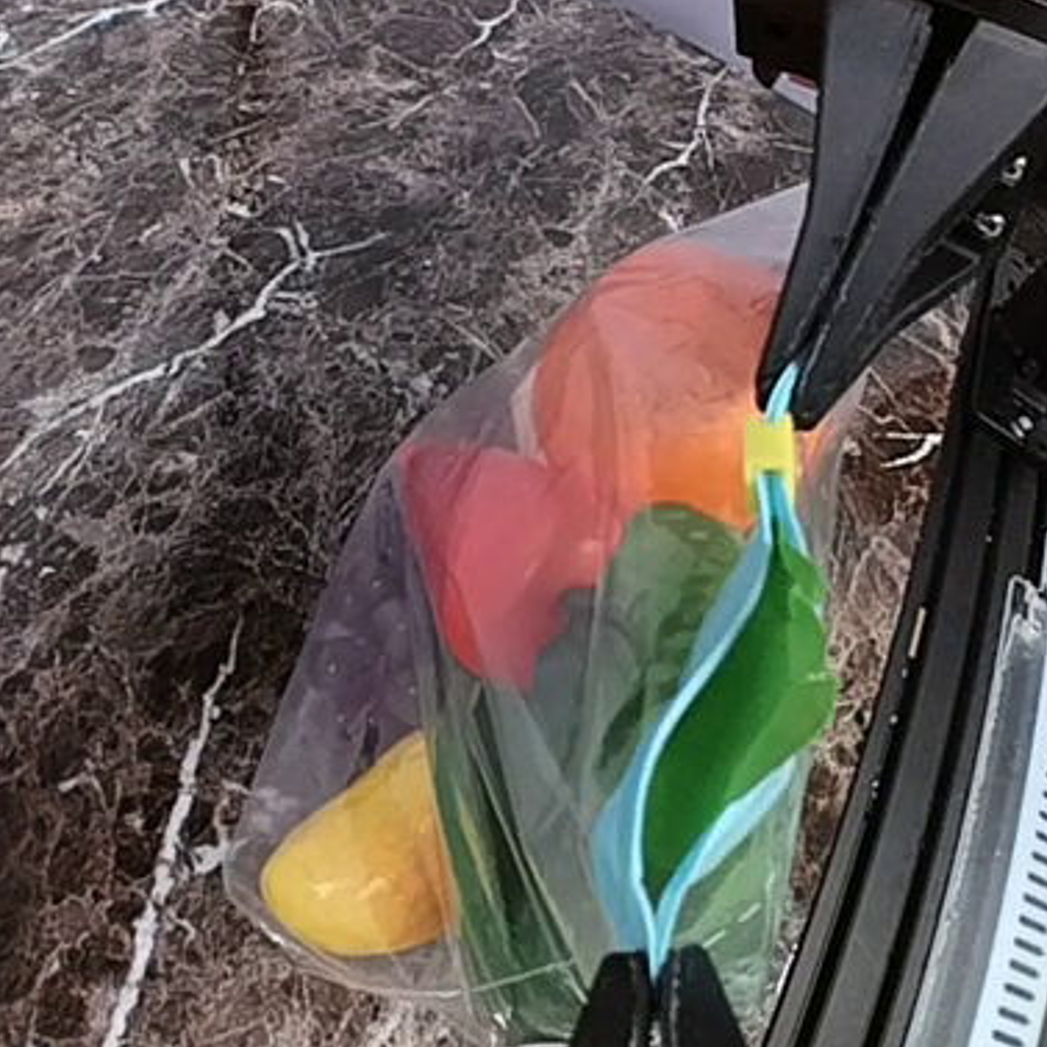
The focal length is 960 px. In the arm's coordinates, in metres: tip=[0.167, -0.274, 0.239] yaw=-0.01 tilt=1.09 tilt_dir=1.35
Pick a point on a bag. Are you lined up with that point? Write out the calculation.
Bag: at (562, 692)
Where the gripper would land if lowered straight down: (394, 1044)
Gap right in the picture ≈ 0.000 m
Gap up in the picture ≈ 0.054 m
Picture right, in the arm's axes = (cos(yaw), sin(yaw)) = (cos(-0.01), sin(-0.01)) = (1.000, -0.010)
Picture up, in the arm's axes = (-sin(yaw), cos(yaw)) = (0.010, 1.000)
Move = gap right · picture right + gap up · picture up = 0.000 · (1.000, -0.010) + 0.054 · (0.010, 1.000) = (0.001, 0.054) m
Goal = tip + move = (0.167, -0.274) + (0.001, 0.054) = (0.168, -0.220) m
Distance to move = √(0.001² + 0.054²) = 0.054 m
Lined up (within 0.02 m)? 0.054 ≥ 0.02, so no
